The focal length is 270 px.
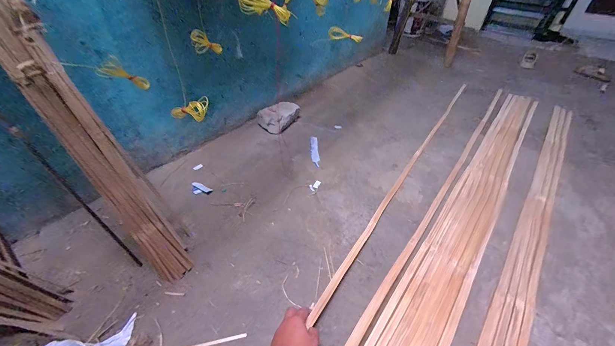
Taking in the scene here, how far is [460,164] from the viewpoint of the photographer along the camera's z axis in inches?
43.29

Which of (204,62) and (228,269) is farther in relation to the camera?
(204,62)

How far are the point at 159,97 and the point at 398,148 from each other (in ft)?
3.196

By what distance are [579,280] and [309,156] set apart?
916 mm

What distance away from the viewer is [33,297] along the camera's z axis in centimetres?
60.7

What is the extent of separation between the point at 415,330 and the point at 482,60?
2.147 meters

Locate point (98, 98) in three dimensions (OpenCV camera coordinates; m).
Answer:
(-0.548, -0.195, 0.697)

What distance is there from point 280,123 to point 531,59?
206.9cm

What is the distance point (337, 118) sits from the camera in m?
1.372

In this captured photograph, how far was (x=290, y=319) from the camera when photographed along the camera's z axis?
55.7cm

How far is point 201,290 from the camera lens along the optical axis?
27.74 inches

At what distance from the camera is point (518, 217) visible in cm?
88.2

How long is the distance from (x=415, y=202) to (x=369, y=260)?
0.981 ft

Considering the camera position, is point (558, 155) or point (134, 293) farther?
point (558, 155)

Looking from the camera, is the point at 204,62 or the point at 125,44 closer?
the point at 125,44

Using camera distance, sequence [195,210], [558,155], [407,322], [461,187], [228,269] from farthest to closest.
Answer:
[558,155] → [461,187] → [195,210] → [228,269] → [407,322]

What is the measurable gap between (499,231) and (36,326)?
4.052 ft

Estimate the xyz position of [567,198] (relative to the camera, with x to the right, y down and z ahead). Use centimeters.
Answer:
(93.1, 9.2, 95.3)

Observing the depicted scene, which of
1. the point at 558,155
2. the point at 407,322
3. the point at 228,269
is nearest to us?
the point at 407,322

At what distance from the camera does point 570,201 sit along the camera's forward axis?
3.099 ft

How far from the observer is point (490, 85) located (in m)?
1.687

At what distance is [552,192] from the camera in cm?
97.1

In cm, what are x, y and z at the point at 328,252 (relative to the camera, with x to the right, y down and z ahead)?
(6.4, 23.7, 78.9)
